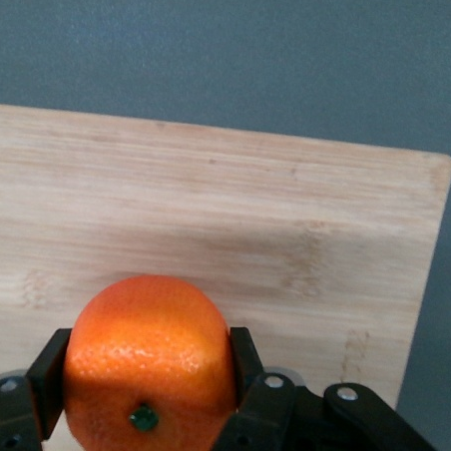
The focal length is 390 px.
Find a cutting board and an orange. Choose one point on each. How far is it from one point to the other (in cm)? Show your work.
Cutting board: pixel (0, 214), depth: about 17.5 cm
Orange: pixel (149, 373), depth: about 12.0 cm
Difference across the image: about 8.7 cm
Depth difference = 17.5 - 12.0 = 5.5 cm
Straight-line distance = sqrt(difference across the image^2 + depth difference^2) = sqrt(8.7^2 + 5.5^2) = 10.3 cm
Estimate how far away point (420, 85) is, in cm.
17.2
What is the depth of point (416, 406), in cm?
20.0
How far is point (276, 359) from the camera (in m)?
0.184
